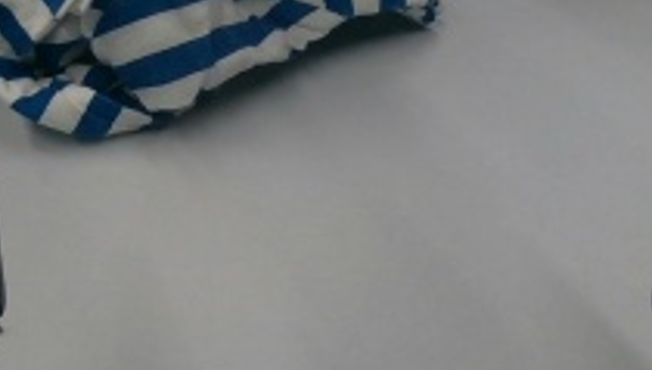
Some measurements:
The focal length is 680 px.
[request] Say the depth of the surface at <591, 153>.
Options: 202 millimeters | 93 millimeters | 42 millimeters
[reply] 202 millimeters
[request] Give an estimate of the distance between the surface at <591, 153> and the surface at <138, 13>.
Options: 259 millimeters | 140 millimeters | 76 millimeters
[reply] 140 millimeters
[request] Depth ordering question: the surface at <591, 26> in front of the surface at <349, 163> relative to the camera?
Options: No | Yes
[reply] No
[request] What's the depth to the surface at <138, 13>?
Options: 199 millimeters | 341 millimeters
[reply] 199 millimeters
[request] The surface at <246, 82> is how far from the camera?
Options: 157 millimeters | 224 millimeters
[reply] 224 millimeters
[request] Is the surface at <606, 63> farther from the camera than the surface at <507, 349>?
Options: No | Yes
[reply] Yes
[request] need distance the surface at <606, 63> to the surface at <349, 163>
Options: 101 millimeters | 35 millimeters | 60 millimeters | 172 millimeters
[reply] 101 millimeters
